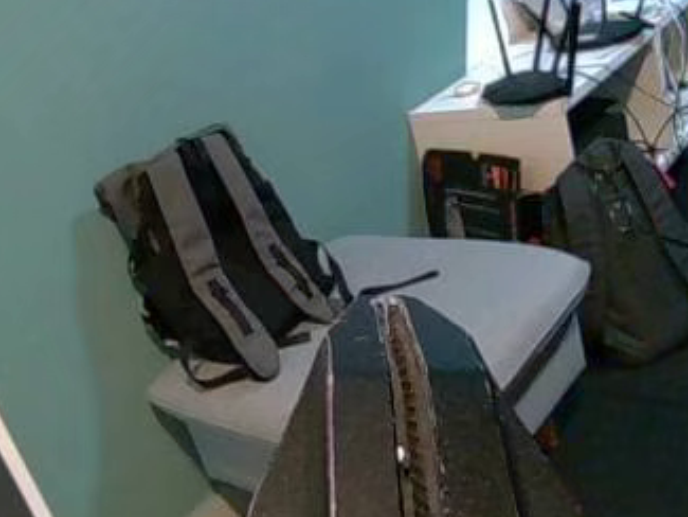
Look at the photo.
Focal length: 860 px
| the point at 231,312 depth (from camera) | 123 cm. |
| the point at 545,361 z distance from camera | 126 cm. |
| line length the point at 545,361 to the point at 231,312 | 46 cm. |
